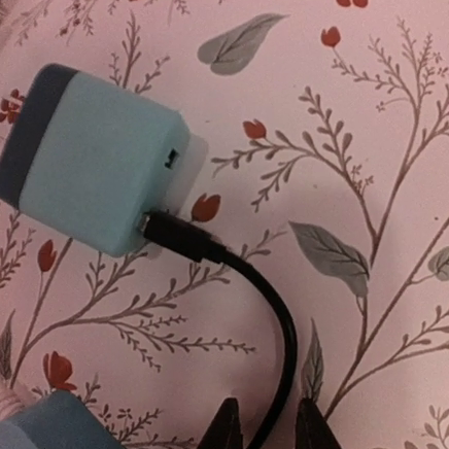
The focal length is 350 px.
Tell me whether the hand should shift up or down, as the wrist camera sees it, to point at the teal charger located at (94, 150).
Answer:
up
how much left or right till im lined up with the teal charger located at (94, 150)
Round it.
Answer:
4 cm to the left
